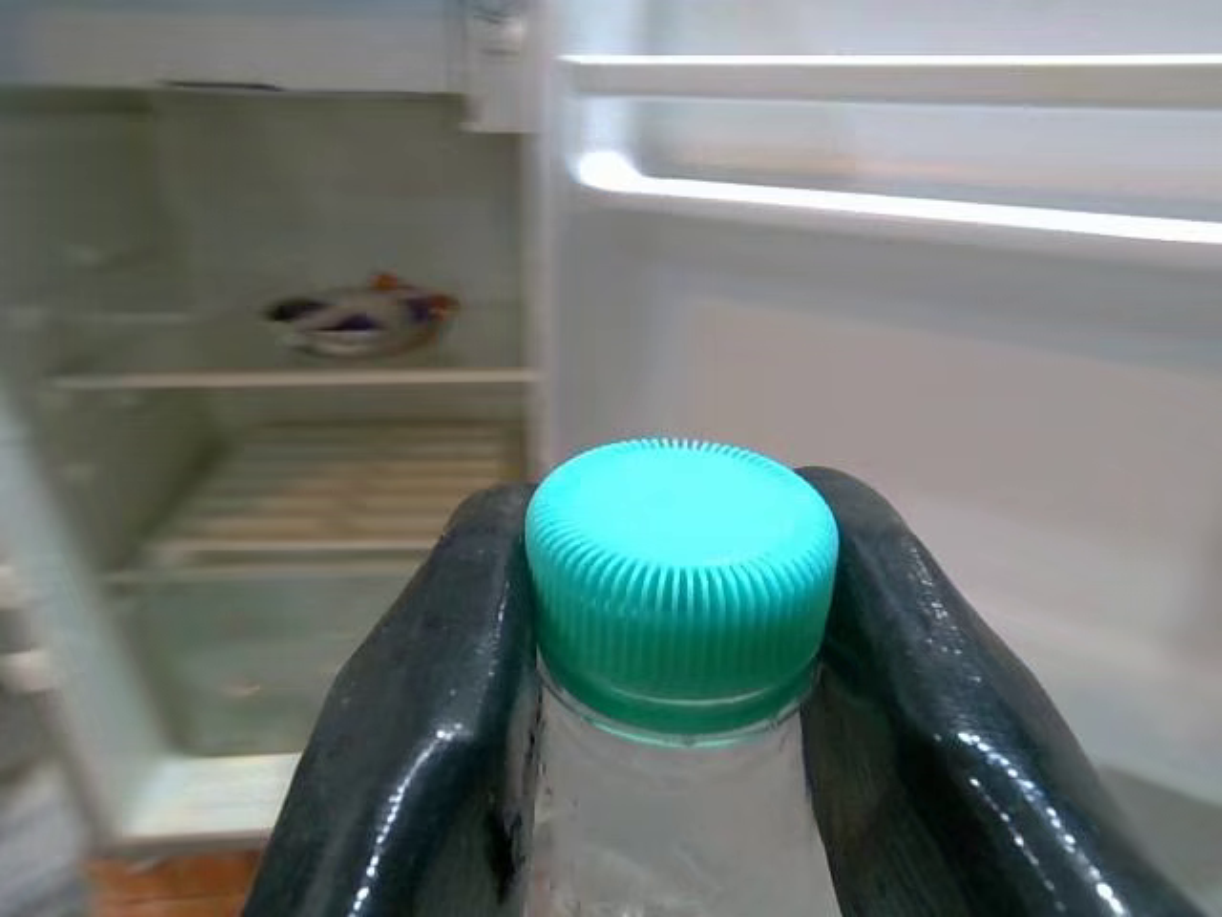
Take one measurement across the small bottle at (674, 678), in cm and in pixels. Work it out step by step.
Real size ≈ 2.5 cm
Opposite edges: (545, 678), (812, 678)
Apparent size = 812 - 545 = 267 px
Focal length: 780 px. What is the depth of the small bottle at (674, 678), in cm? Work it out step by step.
Depth = focal length * real size / apparent size = 780 * 2.5 / 267 = 7.3 cm
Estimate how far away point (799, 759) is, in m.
0.08
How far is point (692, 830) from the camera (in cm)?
7.8
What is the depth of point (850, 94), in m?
0.28
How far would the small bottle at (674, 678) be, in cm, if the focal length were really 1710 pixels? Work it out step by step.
Depth = focal length * real size / apparent size = 1710 * 2.5 / 267 = 16.0 cm
